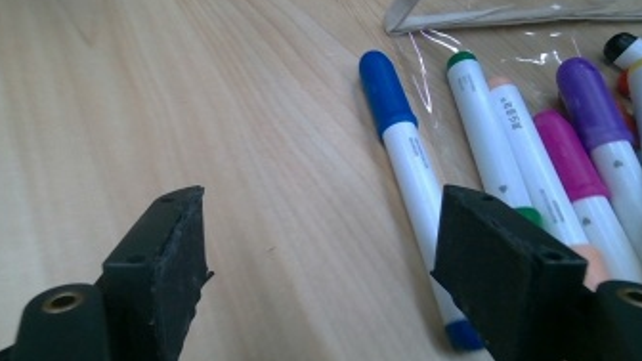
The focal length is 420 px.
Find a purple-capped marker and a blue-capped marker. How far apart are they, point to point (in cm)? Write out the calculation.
Purple-capped marker: pixel (585, 94), depth ≈ 17.9 cm
Blue-capped marker: pixel (394, 119), depth ≈ 17.7 cm
Gap in the image plane ≈ 8.5 cm
Depth gap = 17.9 − 17.7 = 0.2 cm
Distance = √(gap in the image plane² + depth gap²) = √(8.5² + 0.2²) = 8.5 cm
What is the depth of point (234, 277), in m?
0.15
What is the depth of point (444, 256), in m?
0.10
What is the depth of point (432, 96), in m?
0.20
